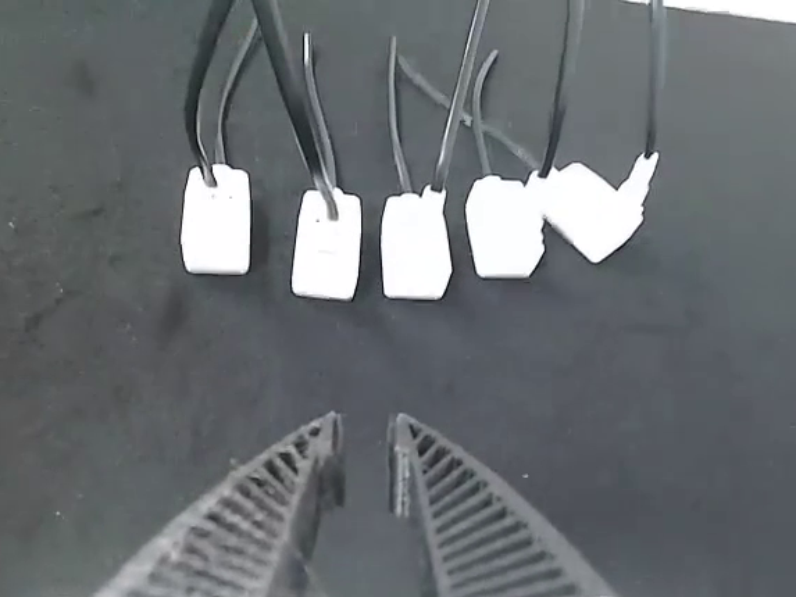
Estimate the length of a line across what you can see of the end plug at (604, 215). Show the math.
Real size ≈ 4.3 cm
Edge pixels: (599, 175), (609, 256)
Size in the image = sqrt((609 - 599)^2 + (256 - 175)^2) = 82 px
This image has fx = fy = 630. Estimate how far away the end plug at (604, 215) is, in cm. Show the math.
Distance from the camera = focal length * real size / size in the image = 630 * 4.3 / 82 = 33.0 cm
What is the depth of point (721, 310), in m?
0.312
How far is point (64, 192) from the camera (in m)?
0.292
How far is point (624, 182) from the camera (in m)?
0.343
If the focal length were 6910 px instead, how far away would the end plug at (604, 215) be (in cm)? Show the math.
Distance from the camera = focal length * real size / size in the image = 6910 * 4.3 / 82 = 362.4 cm
